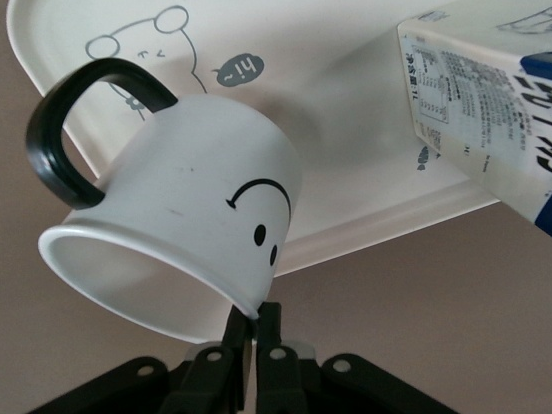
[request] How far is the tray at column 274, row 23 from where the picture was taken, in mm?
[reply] 212 millimetres
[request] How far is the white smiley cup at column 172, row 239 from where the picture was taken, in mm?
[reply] 124 millimetres
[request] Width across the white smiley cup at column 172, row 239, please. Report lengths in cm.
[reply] 9.6 centimetres
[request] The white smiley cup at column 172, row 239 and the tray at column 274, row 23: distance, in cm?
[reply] 14.1 centimetres
